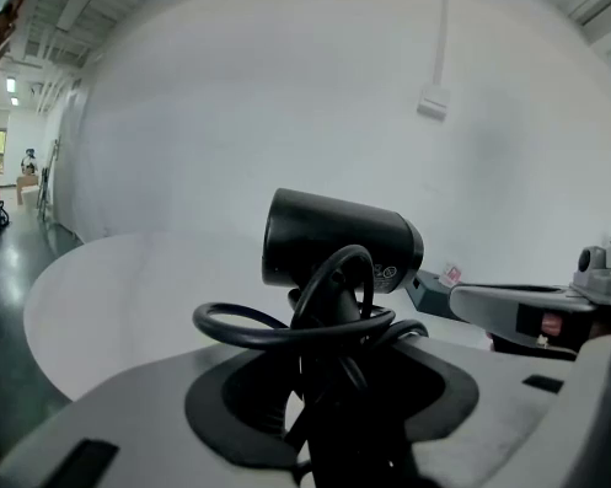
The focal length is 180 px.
<question>Tell me if the point at (327, 117) is nearer to the camera than 1 m.</question>
<answer>Yep</answer>
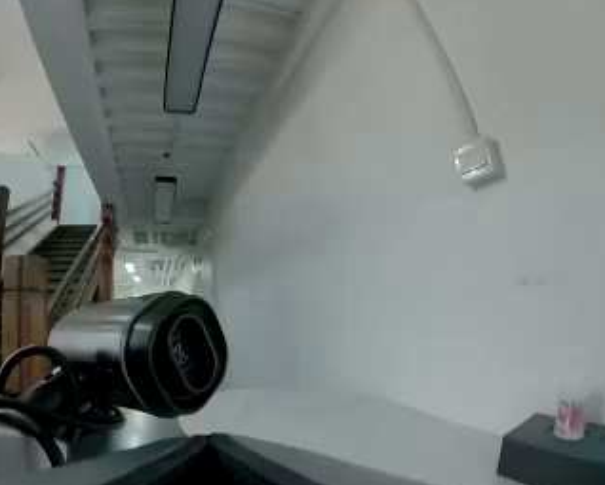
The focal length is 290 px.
<question>Tell me if the point at (297, 210) is nearer to the camera than 3 m.</question>
<answer>Yep</answer>
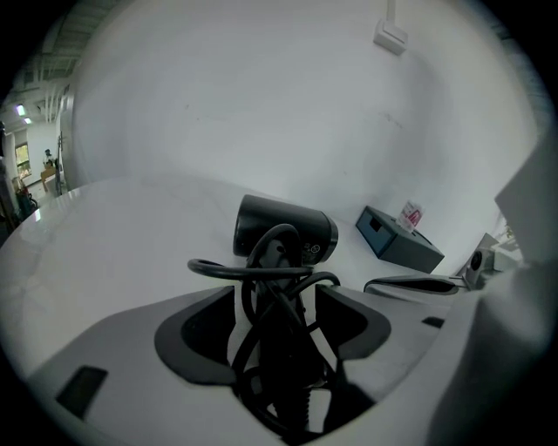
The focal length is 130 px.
<question>Tell me if the point at (242, 166) is nearer to the camera than 0.2 m.</question>
<answer>Nope</answer>
